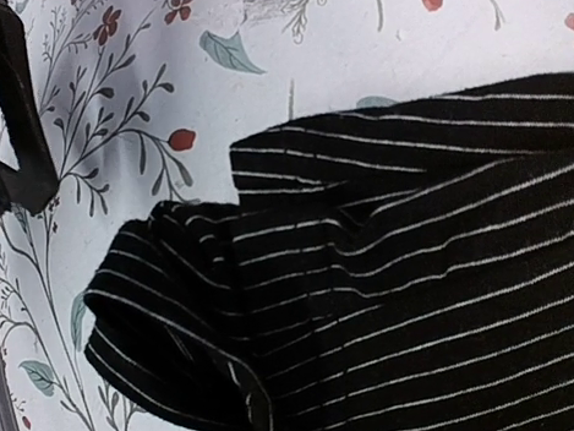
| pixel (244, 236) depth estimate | 0.100 m |
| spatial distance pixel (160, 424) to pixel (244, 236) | 0.069 m |
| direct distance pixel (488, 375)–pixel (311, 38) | 0.094 m |
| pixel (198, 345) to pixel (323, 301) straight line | 0.030 m |
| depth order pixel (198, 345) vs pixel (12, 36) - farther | pixel (12, 36) |
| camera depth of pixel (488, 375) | 0.073 m |
